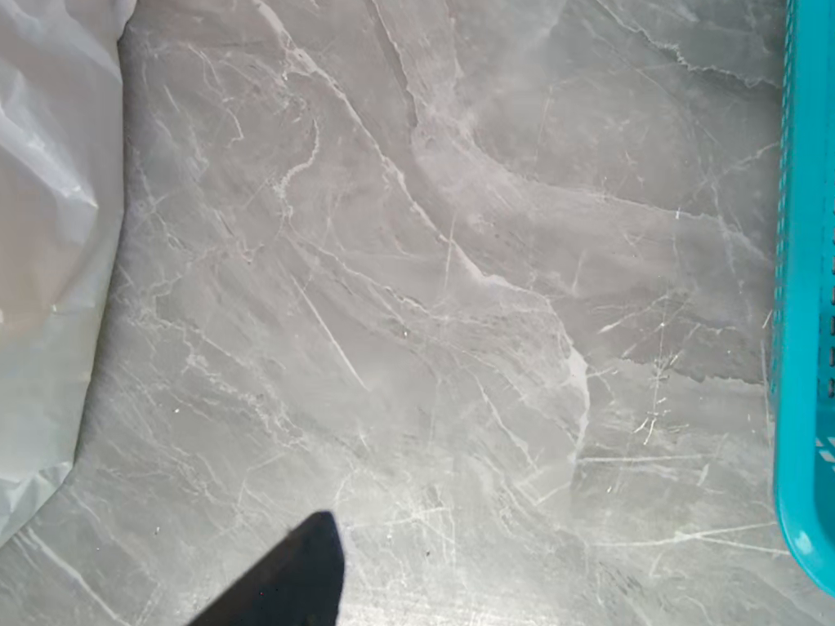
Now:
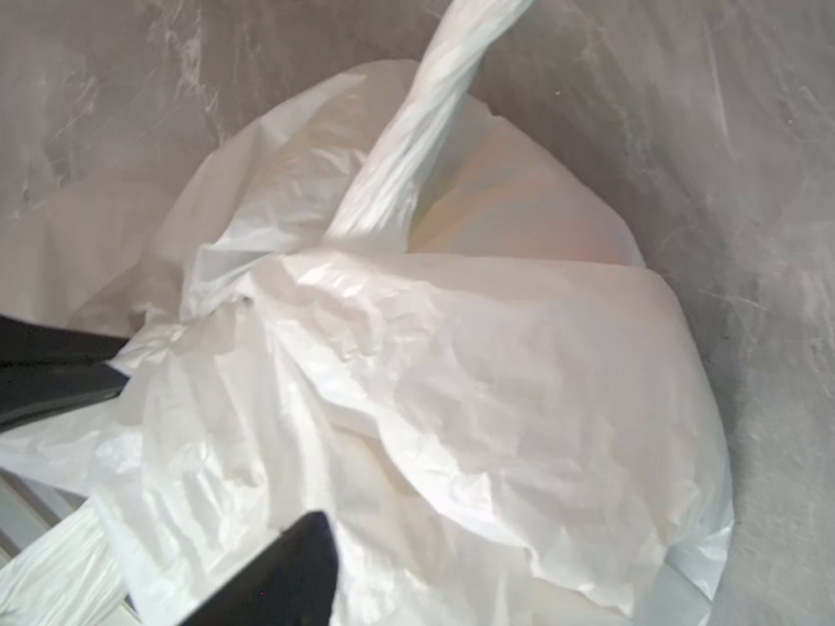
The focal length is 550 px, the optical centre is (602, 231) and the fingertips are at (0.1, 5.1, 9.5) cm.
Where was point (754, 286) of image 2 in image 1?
[433, 493]
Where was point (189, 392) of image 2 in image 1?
out of view
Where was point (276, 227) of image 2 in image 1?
out of view
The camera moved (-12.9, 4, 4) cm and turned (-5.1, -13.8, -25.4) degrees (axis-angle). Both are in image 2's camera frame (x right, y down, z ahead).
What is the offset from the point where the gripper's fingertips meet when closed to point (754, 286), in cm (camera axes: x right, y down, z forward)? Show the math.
Same point in image 1: (433, 493)
Lens distortion: small
Without the rotation = (433, 493) rotated by (5.1, 13.8, 25.4) degrees = (494, 362)
Disparity in x = 494 − 754 = -260 px
Pixels from centre = 494 − 602 = -108 px
Depth = (focal length × move right − pixels from centre × move ahead) ÷ disparity = (550 × (-12.9) − (-108) × 4) ÷ (-260) = (-7095 − (-432)) ÷ (-260) = -6663 ÷ (-260) = 25.6 cm
Right of the camera ≈ 7.1 cm
Down from the camera ≈ 2.4 cm
From the fingertips = (right, down, depth) − fingertips = (7.1, 2.4, 25.6) − (0.1, 5.1, 9.5) = (7.0, -2.7, 16.1) cm
Would closing now pinch that exact spot? no
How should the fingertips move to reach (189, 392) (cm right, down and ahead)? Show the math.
Same point in image 1: out of view, so can't triangulate
Depth ≈ 15.2 cm
Right of the camera ≈ -11.4 cm
Down from the camera ≈ 4.2 cm
From the fingertips = (right, down, depth) − fingertips = (-11.4, 4.2, 15.2) − (0.1, 5.1, 9.5) = (-11.5, -0.9, 5.7) cm
Would closing now pinch that exact spot? no
